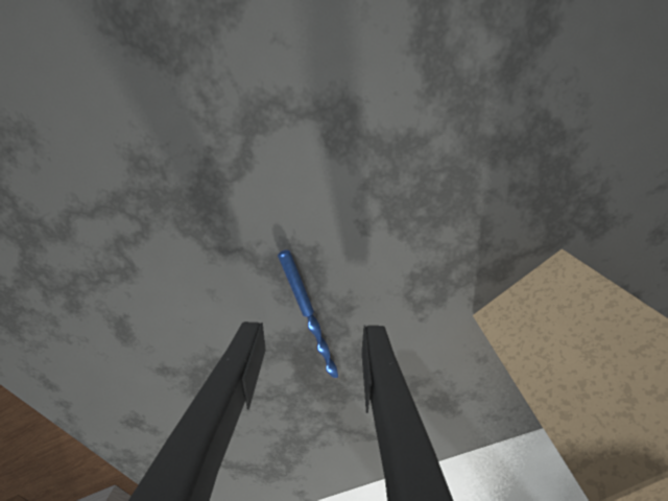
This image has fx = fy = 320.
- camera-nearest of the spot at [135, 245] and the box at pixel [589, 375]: box at pixel [589, 375]
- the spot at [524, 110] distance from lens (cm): 13.0
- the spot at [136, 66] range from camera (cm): 12.5
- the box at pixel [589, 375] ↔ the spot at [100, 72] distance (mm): 215
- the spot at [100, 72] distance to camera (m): 0.126
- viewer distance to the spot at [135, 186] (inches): 5.7
